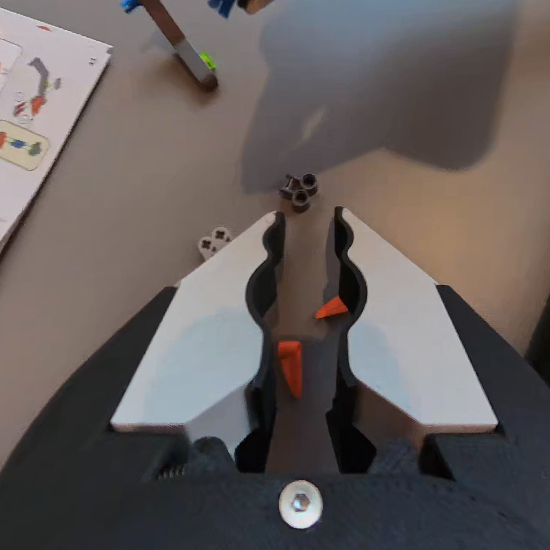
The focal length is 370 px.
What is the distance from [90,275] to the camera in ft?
0.60

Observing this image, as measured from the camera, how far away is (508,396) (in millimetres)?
65

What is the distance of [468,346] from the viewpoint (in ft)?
0.25

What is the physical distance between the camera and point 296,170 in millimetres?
165

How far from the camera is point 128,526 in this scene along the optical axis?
0.175 ft

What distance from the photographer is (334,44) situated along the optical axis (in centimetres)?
16.4

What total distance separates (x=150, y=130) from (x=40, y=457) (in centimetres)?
15.6

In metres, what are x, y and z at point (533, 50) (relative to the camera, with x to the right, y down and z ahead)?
(0.114, -0.099, 0.143)

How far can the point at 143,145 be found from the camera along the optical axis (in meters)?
0.18

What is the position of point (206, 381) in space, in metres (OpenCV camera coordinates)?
(-0.012, 0.020, 0.075)

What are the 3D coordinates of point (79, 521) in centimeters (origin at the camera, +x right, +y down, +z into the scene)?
(-2.5, 3.2, 5.5)

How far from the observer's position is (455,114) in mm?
150

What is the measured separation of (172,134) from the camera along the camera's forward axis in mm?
180
